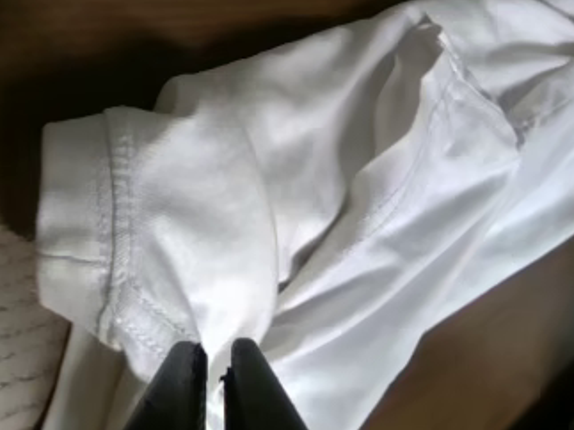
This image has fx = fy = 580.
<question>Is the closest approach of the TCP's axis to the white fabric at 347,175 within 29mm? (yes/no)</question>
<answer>No.</answer>
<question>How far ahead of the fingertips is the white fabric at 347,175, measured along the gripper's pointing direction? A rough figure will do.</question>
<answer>103mm.</answer>
